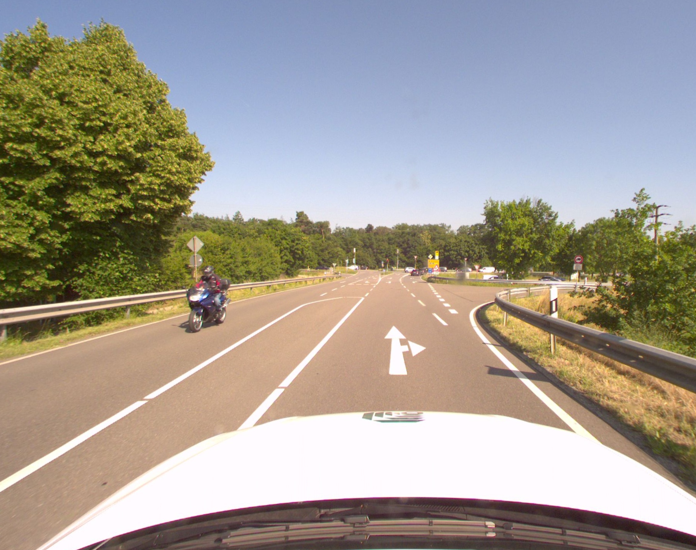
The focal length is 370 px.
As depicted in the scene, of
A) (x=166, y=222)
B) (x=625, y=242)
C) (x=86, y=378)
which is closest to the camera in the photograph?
(x=86, y=378)

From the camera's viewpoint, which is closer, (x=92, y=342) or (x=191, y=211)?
(x=92, y=342)

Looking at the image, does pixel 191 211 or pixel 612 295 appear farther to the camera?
pixel 191 211

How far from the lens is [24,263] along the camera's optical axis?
507 inches

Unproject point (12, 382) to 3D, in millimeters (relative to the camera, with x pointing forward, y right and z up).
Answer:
(5846, -4667, -1495)

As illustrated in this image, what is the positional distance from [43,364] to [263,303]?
11380 millimetres

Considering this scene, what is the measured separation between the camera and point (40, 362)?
23.3 feet

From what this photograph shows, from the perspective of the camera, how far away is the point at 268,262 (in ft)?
176

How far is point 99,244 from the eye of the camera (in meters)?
14.6

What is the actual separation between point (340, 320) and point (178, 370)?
594 centimetres

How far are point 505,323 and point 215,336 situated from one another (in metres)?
7.73

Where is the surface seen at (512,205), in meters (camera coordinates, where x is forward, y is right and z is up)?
(37.77, 17.59, 7.21)

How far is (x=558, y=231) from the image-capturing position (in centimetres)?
3750

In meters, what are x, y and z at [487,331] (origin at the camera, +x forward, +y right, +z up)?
(9.17, 3.59, -1.42)

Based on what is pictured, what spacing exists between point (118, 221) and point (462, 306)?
1392cm

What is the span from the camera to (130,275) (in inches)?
601

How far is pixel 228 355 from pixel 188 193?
9.68m

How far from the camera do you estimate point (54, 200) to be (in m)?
12.9

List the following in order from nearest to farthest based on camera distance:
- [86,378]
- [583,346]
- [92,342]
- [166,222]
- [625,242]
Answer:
[583,346], [86,378], [92,342], [625,242], [166,222]

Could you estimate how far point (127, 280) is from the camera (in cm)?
1548

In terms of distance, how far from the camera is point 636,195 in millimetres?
10330

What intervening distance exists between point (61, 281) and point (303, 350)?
537 inches

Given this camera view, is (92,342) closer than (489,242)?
Yes
